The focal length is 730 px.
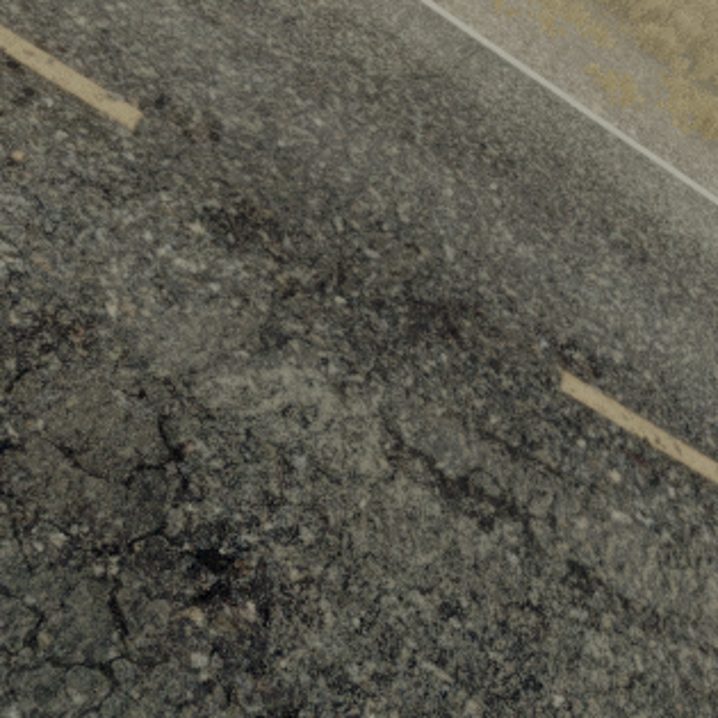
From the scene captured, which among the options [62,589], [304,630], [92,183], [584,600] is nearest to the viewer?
[62,589]

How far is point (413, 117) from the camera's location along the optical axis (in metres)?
5.94

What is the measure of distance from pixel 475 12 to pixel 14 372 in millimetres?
6354

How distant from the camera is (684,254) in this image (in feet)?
23.5

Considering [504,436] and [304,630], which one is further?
[504,436]

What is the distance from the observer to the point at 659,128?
857 cm

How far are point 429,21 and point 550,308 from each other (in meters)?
3.21

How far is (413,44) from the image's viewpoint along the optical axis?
21.2 ft

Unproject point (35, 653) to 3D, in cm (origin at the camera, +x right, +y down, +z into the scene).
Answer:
(-139, 122, 325)

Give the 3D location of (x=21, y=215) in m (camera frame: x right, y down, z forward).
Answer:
(-1.87, -0.81, 3.85)

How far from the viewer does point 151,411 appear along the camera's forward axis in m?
3.84

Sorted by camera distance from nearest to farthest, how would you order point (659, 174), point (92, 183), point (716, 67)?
point (92, 183)
point (659, 174)
point (716, 67)

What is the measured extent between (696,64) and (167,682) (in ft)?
33.5

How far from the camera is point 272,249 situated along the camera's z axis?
15.1 feet

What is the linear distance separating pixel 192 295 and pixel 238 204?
78cm

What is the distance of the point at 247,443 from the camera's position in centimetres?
404

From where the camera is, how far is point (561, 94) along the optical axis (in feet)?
24.6

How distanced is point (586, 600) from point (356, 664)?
1636mm

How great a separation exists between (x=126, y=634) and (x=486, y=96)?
542cm

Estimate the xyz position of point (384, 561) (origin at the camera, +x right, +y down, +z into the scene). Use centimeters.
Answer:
(12, 106, 420)

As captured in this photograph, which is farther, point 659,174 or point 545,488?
point 659,174

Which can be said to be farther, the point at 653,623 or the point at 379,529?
the point at 653,623

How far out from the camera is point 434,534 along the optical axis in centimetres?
442
